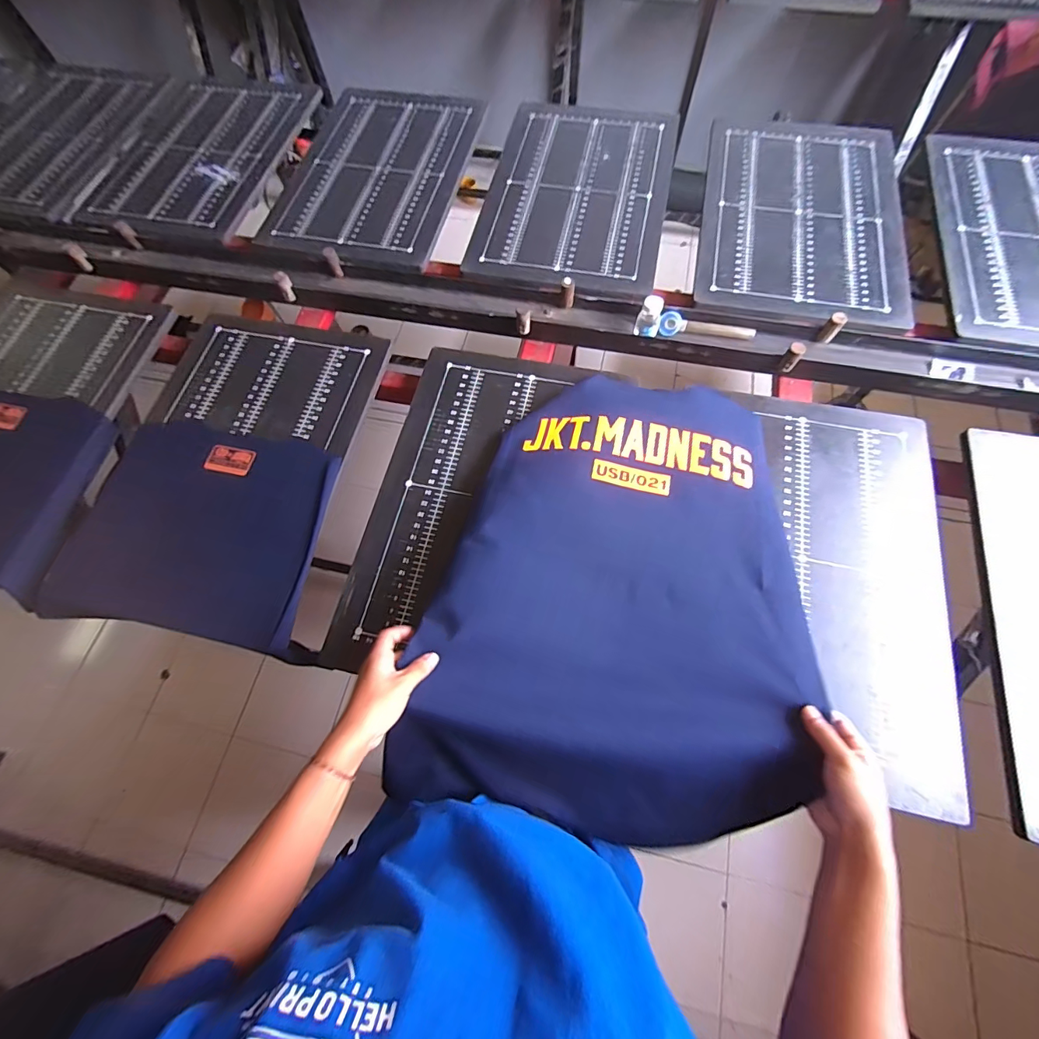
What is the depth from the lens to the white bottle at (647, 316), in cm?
80.1
